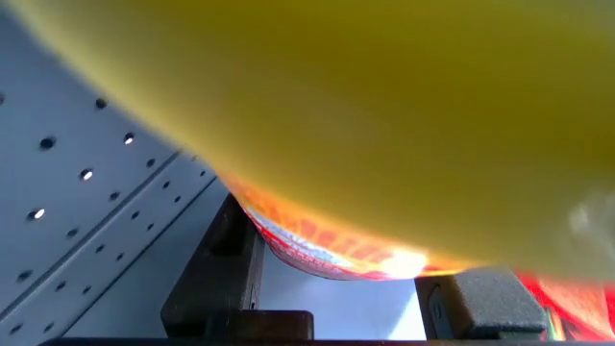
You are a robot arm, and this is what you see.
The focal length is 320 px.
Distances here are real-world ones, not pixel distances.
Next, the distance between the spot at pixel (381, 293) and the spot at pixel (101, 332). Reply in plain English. 6.9 inches
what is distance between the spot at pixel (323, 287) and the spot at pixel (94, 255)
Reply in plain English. Close to 5.4 inches.
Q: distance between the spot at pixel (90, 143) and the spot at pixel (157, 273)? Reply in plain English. I get 4.1 inches.
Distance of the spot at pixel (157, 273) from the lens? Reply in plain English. Looks like 8.0 inches.
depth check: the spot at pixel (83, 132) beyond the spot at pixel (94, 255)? no
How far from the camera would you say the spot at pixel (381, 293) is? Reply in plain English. Around 8.2 inches.
